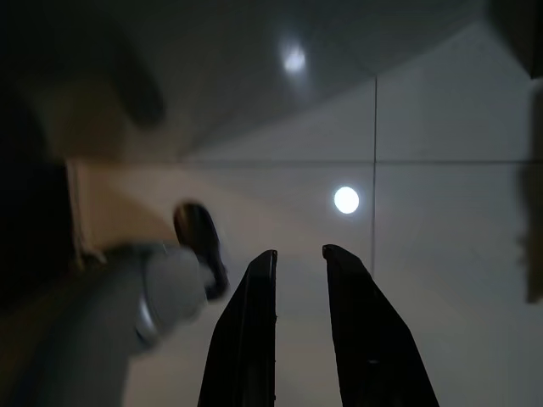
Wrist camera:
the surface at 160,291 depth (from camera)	31.8 centimeters
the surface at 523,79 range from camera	61.2 centimeters
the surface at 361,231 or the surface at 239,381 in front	the surface at 239,381
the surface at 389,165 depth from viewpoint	63.6 centimeters
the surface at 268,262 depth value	9.4 centimeters
